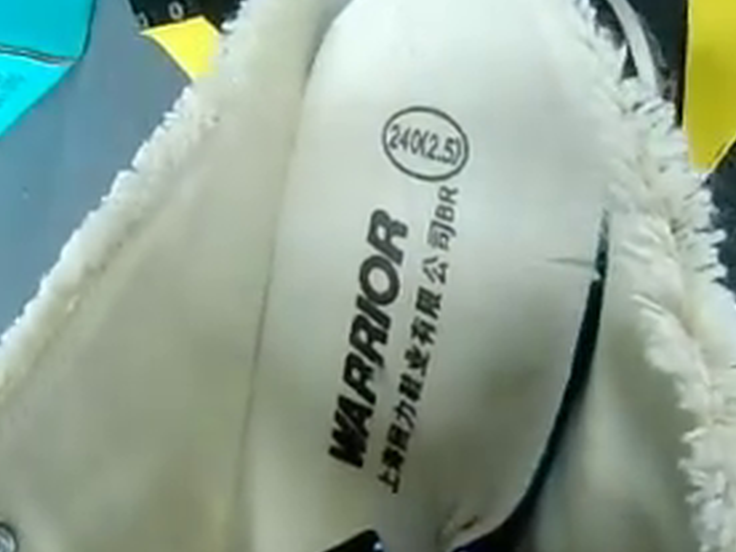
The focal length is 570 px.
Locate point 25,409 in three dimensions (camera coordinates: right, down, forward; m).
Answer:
(-0.051, 0.018, 0.070)

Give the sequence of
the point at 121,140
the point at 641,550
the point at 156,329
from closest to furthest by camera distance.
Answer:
1. the point at 641,550
2. the point at 156,329
3. the point at 121,140

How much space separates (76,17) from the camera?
8.38 inches

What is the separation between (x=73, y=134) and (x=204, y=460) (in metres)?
0.188

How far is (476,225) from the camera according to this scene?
0.290 ft

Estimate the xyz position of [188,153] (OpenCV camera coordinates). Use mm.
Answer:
(-28, -19, 84)

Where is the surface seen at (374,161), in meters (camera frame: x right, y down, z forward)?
(0.001, -0.020, 0.095)

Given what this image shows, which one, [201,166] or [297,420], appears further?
[297,420]

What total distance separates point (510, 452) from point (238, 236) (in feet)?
0.195

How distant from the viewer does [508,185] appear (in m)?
0.084

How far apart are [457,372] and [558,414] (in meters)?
0.019

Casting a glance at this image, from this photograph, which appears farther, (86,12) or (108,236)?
(86,12)

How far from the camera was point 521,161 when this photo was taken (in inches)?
3.24

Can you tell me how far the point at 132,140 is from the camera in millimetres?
193

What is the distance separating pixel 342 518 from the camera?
0.344ft

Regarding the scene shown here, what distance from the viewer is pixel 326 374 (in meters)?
0.102

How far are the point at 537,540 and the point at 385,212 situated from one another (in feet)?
0.211

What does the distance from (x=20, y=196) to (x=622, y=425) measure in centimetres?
30.6

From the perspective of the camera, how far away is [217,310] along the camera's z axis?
9.6 cm

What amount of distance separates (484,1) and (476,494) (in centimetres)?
8.4

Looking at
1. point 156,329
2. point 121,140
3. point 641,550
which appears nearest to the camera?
point 641,550

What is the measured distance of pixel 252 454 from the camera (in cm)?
11.2

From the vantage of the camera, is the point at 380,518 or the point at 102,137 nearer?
the point at 380,518
